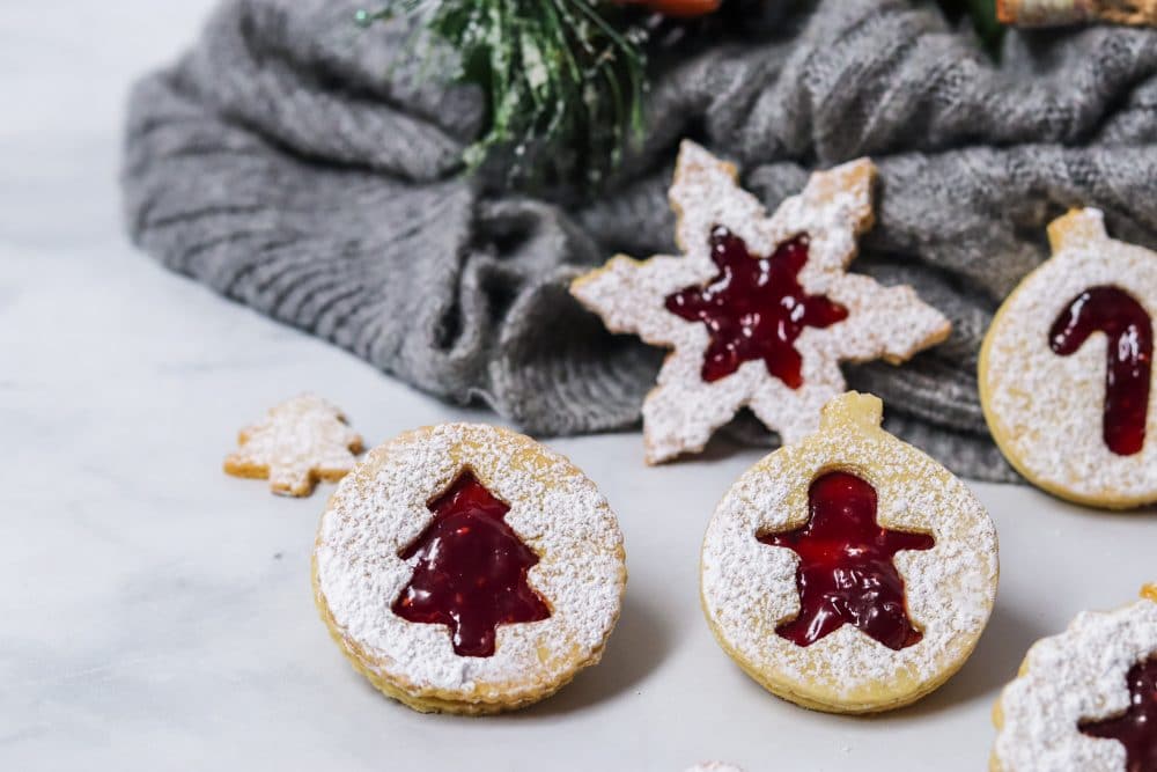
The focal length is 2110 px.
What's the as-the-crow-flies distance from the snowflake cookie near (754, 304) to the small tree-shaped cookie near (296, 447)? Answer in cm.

Somewhere around 11.1cm.

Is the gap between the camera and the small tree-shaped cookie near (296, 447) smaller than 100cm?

Yes

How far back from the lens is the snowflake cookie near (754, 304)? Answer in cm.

The camera is 49.5cm from the snowflake cookie near (754, 304).

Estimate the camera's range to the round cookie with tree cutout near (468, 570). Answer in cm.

Approximately 41.3cm.

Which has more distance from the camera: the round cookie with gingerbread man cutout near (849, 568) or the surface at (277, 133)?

The surface at (277, 133) is the farther one.

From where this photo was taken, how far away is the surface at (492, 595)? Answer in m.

Estimated at 0.412m.

